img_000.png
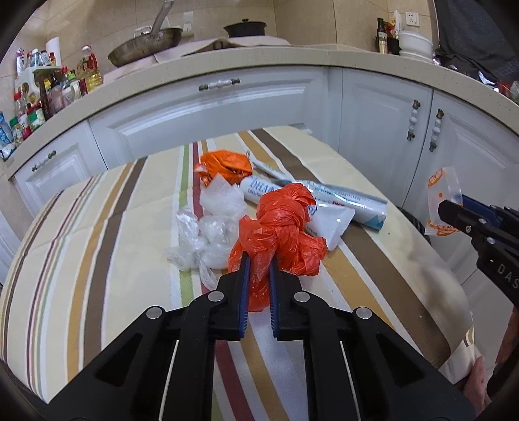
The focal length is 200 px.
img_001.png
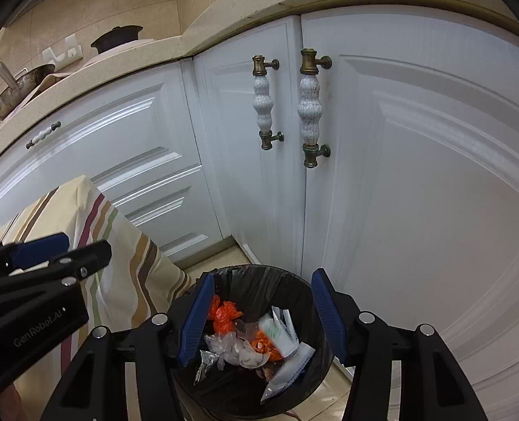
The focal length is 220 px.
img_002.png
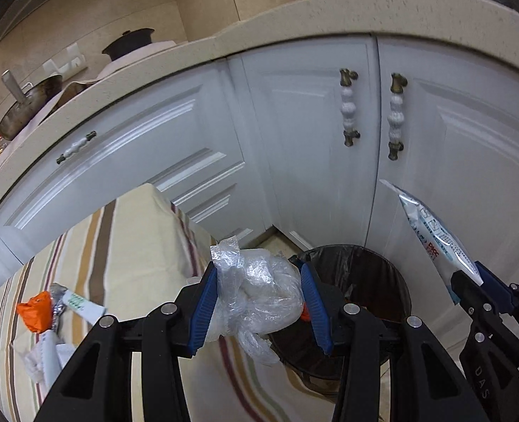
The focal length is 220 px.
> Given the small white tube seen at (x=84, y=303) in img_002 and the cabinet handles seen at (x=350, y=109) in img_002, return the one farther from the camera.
cabinet handles
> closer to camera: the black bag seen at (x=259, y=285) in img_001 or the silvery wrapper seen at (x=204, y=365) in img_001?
silvery wrapper
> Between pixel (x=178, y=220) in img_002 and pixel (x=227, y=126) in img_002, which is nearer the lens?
pixel (x=178, y=220) in img_002
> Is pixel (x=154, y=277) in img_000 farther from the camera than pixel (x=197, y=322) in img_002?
yes
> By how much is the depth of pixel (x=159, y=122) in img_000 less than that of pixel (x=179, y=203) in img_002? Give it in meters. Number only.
0.122
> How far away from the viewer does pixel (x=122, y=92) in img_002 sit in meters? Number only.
0.347
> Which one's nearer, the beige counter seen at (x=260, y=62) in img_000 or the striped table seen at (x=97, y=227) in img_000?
striped table
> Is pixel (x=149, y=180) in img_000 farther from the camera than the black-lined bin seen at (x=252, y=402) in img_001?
yes
